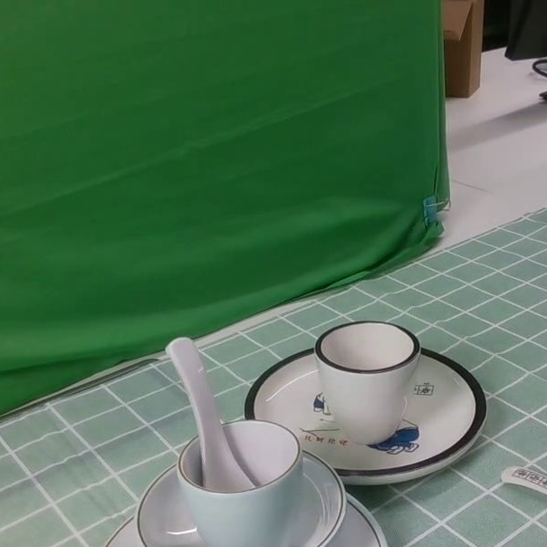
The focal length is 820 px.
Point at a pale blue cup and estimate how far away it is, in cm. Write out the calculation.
Location: (244, 519)
Opposite edges: (185, 501), (302, 495)
Size in pixels = √((302 − 185)² + (501 − 495)²) = 117 px
Actual size ≈ 6.7 cm
Depth = focal length × actual size ÷ size in pixels = 820 × 6.7 ÷ 117 = 47.0 cm
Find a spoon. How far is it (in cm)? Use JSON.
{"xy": [224, 476], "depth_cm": 49.8}
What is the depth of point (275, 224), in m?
0.815
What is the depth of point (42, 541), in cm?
55.0
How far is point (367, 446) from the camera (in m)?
0.621
